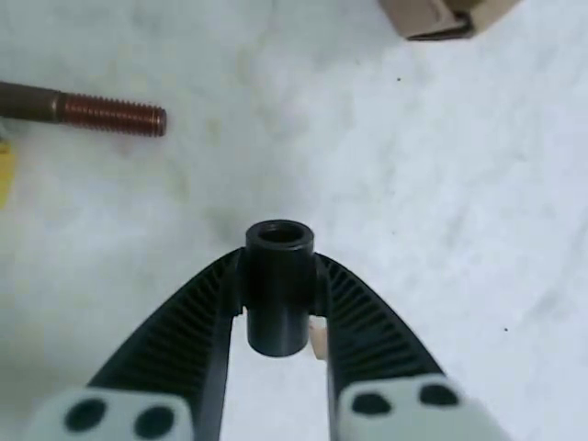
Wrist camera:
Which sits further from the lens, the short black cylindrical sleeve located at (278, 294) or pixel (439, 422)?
short black cylindrical sleeve located at (278, 294)
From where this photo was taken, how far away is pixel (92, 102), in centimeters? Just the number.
13.0
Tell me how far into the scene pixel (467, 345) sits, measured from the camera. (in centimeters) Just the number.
17.3
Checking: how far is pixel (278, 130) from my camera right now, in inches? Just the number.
5.7
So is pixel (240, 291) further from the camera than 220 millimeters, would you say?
No.
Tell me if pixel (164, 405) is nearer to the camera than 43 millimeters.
No.
